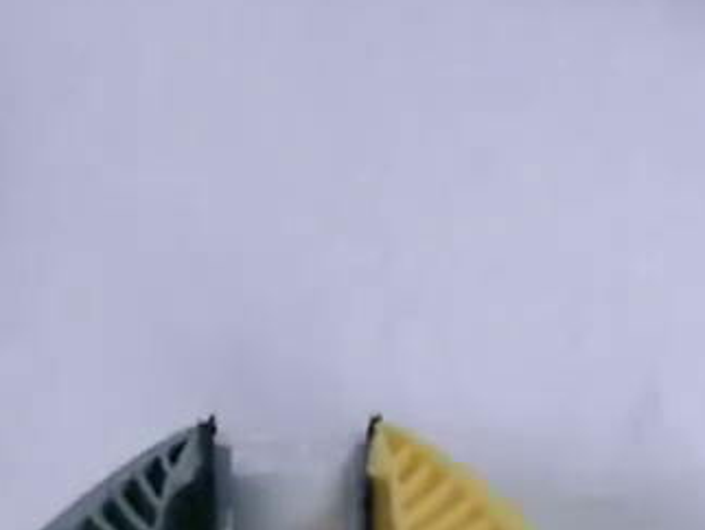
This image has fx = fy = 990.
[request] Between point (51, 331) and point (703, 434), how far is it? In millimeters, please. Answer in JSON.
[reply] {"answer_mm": 178}
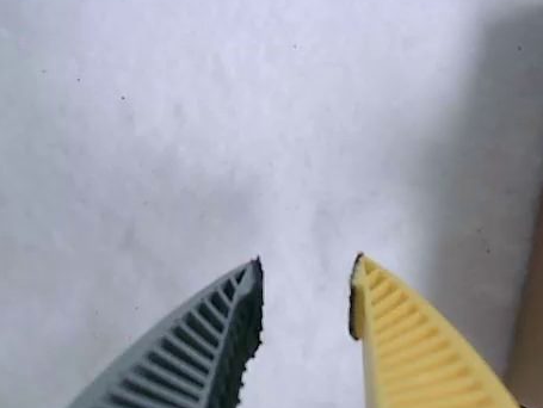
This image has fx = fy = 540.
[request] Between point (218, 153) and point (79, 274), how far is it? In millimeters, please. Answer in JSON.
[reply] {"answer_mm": 58}
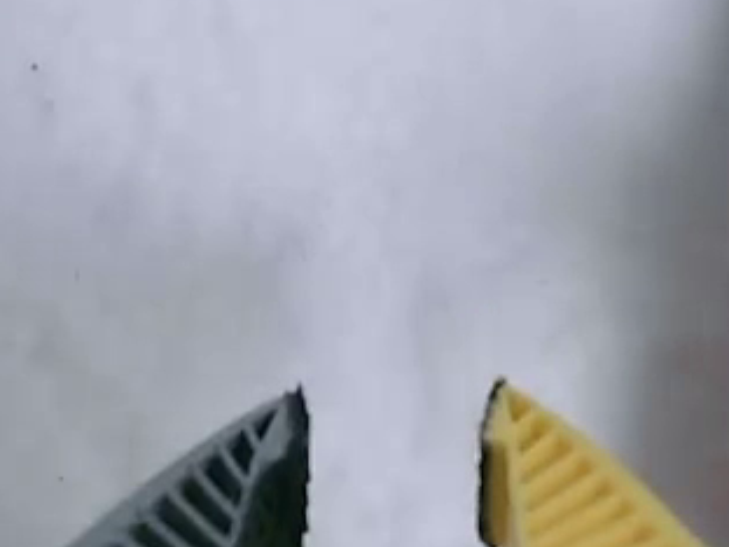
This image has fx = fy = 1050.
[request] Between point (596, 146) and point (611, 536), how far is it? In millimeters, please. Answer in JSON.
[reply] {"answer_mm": 93}
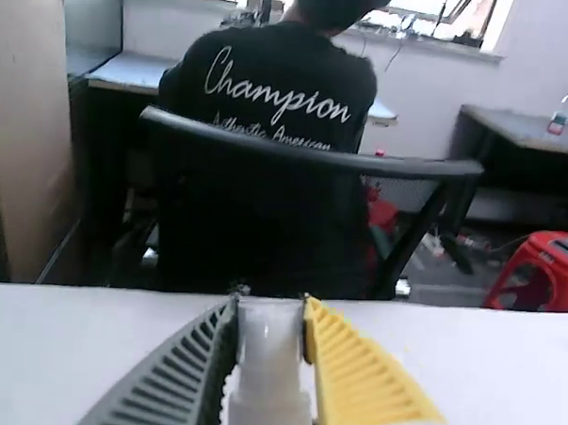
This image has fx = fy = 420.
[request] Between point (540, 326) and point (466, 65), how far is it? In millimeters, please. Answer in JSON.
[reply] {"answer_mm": 1959}
